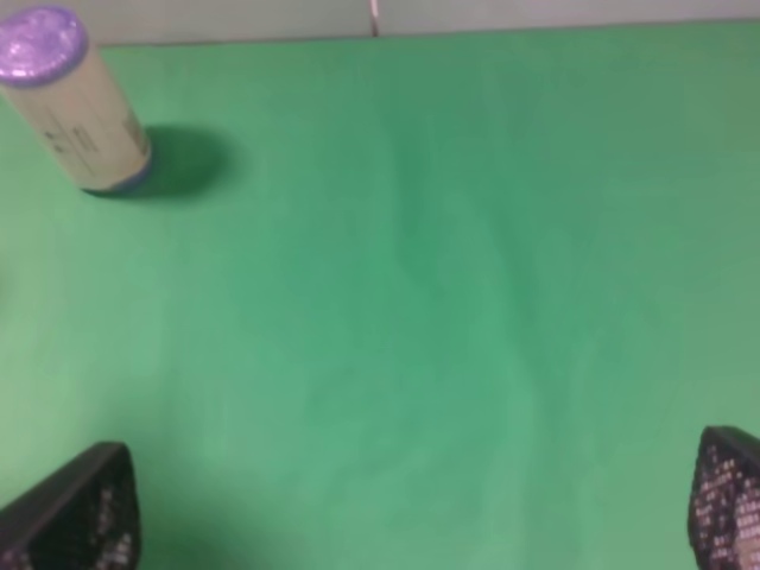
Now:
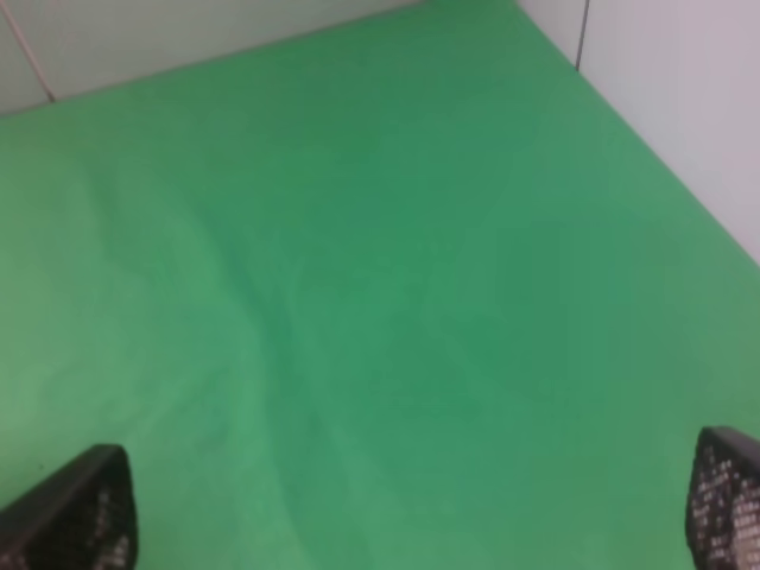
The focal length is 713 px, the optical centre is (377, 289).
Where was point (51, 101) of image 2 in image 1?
[374, 35]
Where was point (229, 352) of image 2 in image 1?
[510, 420]
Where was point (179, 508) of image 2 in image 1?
out of view
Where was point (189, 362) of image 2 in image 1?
[465, 416]
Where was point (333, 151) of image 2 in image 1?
[677, 193]
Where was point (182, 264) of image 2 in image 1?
[478, 289]
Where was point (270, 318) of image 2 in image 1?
[560, 395]
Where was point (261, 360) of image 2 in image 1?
[542, 444]
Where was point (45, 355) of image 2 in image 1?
[327, 350]
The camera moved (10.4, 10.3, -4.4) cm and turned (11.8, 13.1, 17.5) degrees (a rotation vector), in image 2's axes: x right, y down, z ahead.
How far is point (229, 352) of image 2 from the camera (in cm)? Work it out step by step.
Match in image 1: (510, 420)
Lens distortion: small
Without the rotation = (510, 420) rotated by (-11.8, -13.1, -17.5) degrees = (407, 550)
Disparity in y = 550 - 352 = 198 px
Pixels from centre = 550 - 289 = 261 px
Depth = (focal length * move down - pixels from centre * move ahead) / disparity = (713 * 10.3 - 261 * (-4.4)) / 198 = (7343.9 - (-1148.4)) / 198 = 8492.3 / 198 = 42.9 cm
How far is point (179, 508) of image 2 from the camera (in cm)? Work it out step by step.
Match in image 1: out of view, so can't triangulate
Estimated depth ≈ 36.9 cm
